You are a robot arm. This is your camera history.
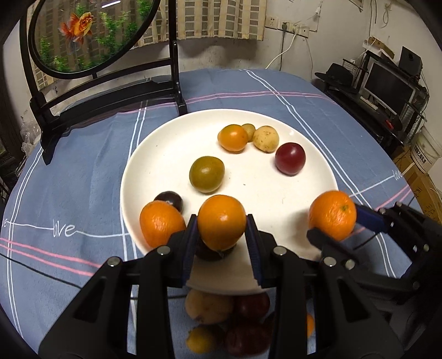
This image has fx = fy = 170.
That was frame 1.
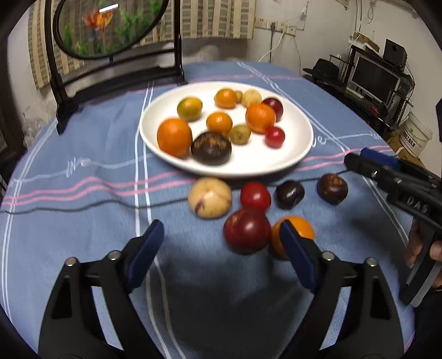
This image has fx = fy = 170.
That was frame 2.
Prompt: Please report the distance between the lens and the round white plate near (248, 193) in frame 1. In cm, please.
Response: 19.8 cm

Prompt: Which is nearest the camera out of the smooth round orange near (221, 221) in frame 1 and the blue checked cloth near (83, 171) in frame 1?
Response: the smooth round orange

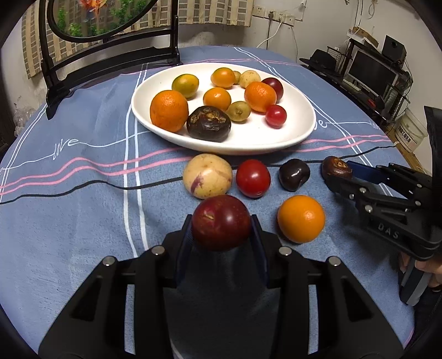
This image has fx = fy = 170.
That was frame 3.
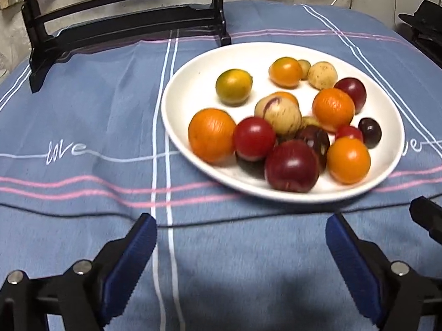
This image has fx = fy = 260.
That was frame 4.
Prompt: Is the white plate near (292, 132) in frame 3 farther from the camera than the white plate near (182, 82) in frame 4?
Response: no

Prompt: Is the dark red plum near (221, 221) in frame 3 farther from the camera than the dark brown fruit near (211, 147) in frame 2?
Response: no

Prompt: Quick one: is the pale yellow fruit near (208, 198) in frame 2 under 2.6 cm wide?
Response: no

